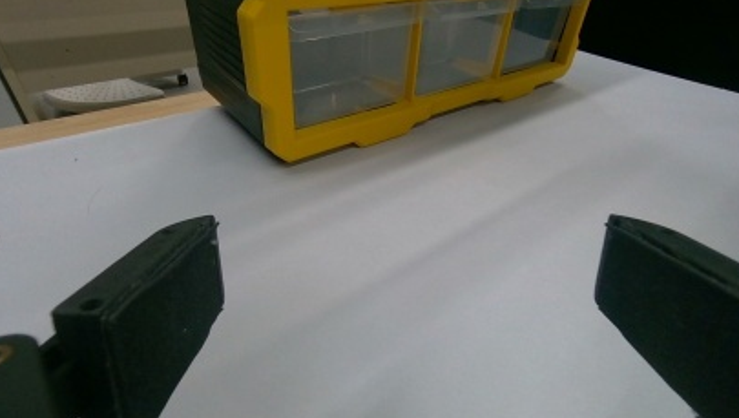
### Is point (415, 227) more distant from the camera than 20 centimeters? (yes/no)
yes

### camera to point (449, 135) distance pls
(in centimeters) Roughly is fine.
35 centimeters

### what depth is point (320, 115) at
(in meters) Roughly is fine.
0.29 meters

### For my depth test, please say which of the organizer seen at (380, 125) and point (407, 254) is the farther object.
the organizer seen at (380, 125)

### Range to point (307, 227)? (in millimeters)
239 millimeters

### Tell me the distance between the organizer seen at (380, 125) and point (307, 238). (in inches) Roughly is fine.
5 inches

